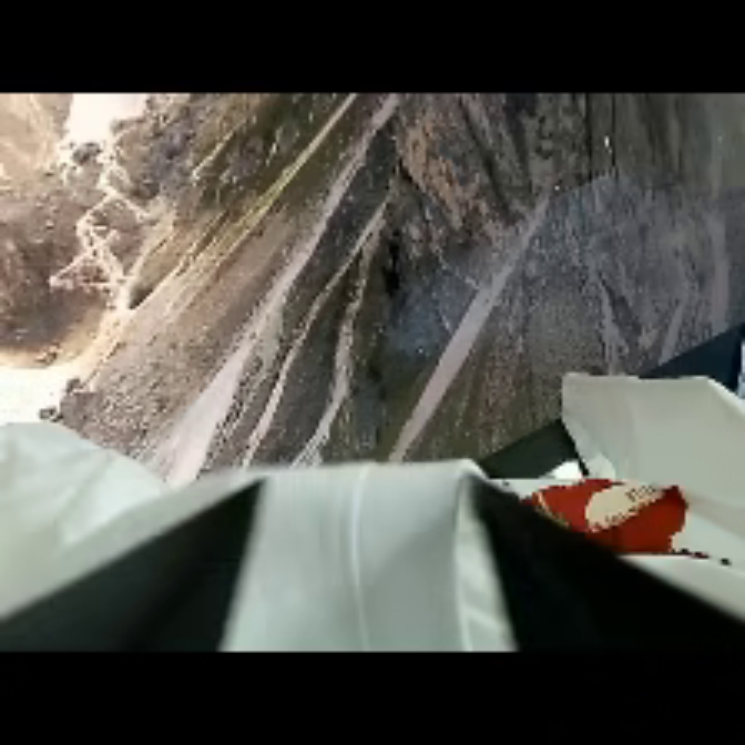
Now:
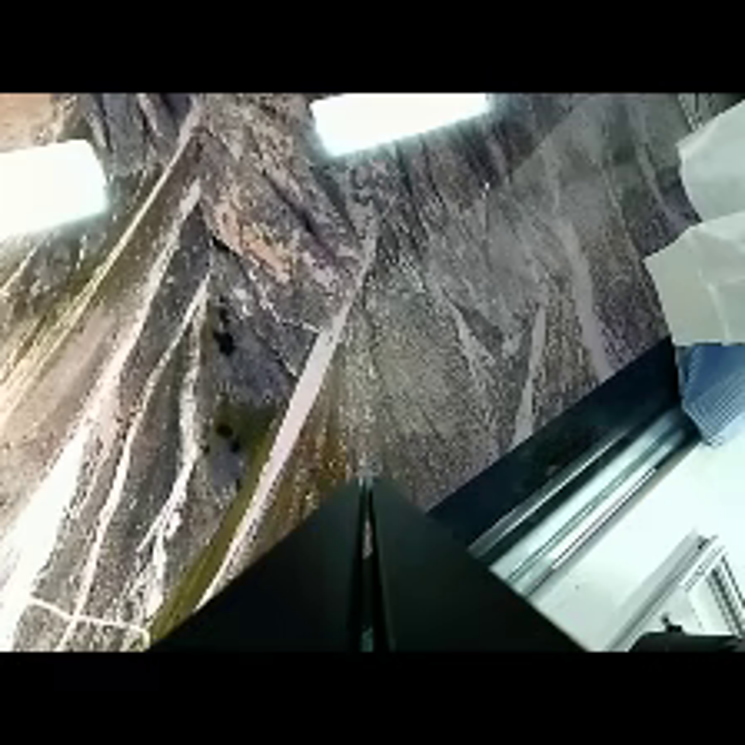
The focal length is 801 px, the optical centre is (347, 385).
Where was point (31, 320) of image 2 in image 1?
[216, 212]
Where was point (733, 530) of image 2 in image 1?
out of view
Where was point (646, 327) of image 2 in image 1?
out of view
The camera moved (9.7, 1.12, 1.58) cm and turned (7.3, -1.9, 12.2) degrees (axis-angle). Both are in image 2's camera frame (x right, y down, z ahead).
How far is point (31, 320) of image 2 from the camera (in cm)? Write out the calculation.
In image 1: (216, 212)
Lens distortion: small
Without the rotation = (216, 212) rotated by (-7.3, 1.9, -12.2) degrees = (223, 344)
Shift in x = 223 - 31 = 192 px
Pixels from centre = 223 - 347 = -124 px
Depth = (focal length * move right - pixels from centre * move ahead) / shift = (801 * 9.7 - (-124) * 1.58) / 192 = (7769.7 - (-195.92)) / 192 = 7965.62 / 192 = 41.5 cm
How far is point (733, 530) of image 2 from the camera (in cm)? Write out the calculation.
In image 1: out of view, so can't triangulate
Depth by eye: about 58.5 cm
